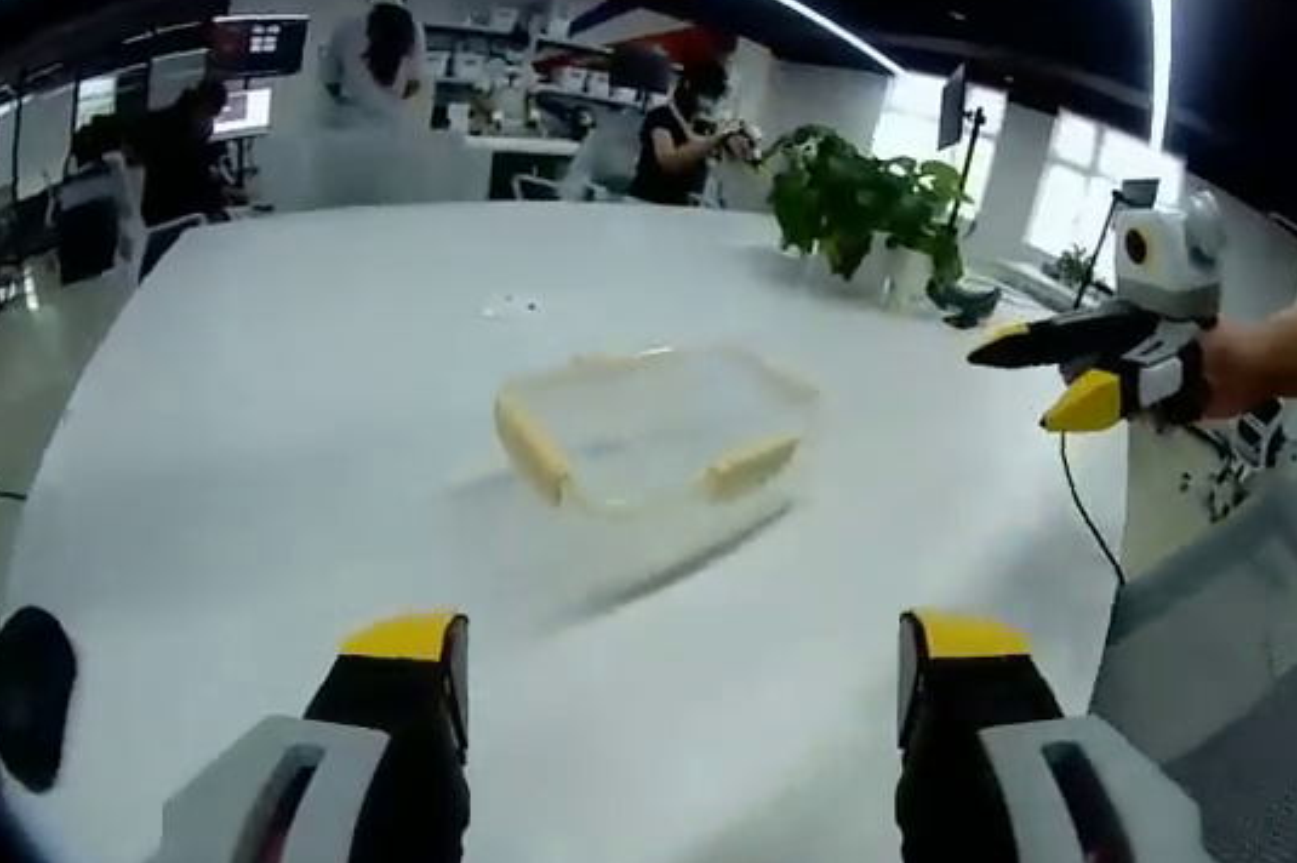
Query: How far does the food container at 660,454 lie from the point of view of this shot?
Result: roughly 34.3 centimeters
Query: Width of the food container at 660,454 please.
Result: roughly 12.4 centimeters
